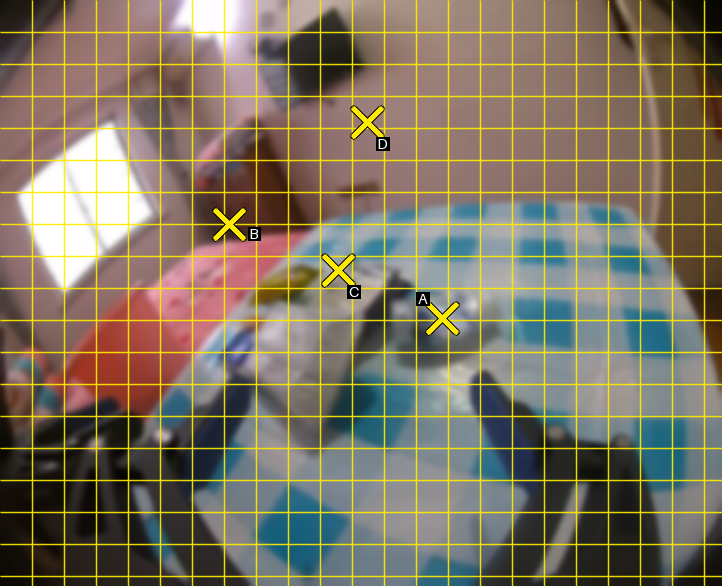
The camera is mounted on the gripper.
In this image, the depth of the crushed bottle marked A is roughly 22.2 centimeters.
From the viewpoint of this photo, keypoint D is 135.2 centimeters away.
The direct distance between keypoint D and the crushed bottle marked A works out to 152.1 centimeters.
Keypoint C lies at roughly 31.3 centimeters from the camera.
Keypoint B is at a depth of 241.2 centimeters.
